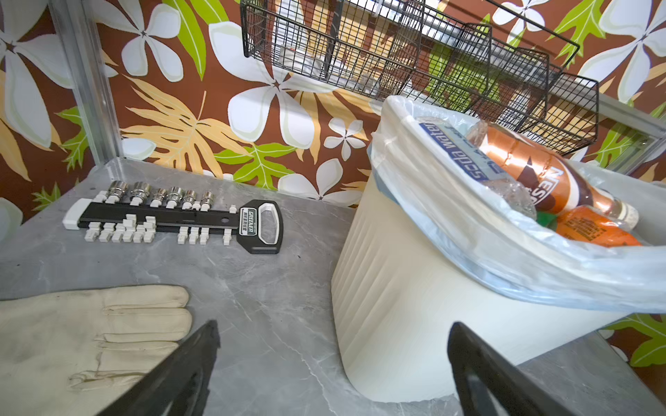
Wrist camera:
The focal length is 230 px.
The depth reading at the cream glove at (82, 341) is 25cm.
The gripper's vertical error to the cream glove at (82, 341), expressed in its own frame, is 14cm down.
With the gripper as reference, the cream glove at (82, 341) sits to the left.
